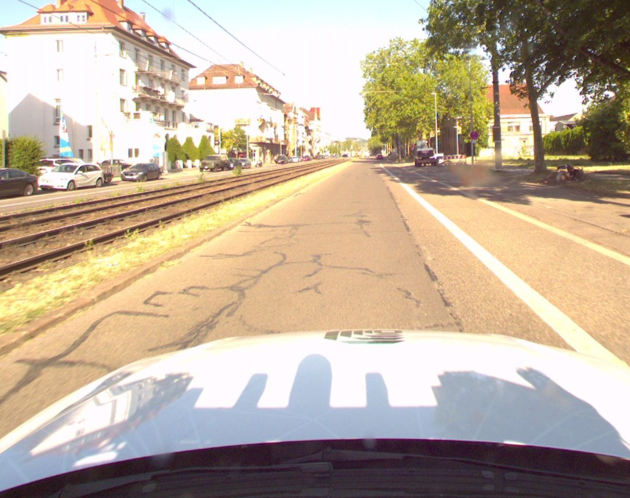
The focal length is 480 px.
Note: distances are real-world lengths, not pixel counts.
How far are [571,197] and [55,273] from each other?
13.7 m

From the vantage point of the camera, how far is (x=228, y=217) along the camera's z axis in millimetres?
11364

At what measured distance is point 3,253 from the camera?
8.77 m

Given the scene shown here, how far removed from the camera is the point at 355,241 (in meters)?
8.31

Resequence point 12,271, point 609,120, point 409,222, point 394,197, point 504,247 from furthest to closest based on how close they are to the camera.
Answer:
point 609,120, point 394,197, point 409,222, point 504,247, point 12,271

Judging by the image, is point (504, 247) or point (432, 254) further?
point (504, 247)

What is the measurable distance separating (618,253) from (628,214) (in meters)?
4.01

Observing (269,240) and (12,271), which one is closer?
(12,271)

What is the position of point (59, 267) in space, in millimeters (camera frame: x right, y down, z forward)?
(-3279, 179, 6699)

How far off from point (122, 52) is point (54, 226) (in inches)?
1973

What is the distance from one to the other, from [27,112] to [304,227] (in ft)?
184

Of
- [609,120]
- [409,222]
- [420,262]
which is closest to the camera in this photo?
[420,262]

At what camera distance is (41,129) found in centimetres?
5430

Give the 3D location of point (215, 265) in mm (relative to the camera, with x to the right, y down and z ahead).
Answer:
(-1314, 185, 6805)

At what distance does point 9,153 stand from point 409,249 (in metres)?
32.5

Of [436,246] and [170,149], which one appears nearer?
[436,246]

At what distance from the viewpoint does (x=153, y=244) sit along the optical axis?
8418 millimetres

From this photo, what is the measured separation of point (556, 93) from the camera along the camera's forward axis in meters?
23.8

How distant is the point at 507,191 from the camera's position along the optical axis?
1724cm

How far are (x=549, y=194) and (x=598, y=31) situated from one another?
17.8 ft

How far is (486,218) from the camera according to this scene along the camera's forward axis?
10888mm

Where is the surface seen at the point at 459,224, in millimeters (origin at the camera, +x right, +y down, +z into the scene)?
(3075, -510, 9997)

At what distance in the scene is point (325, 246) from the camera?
26.3 ft
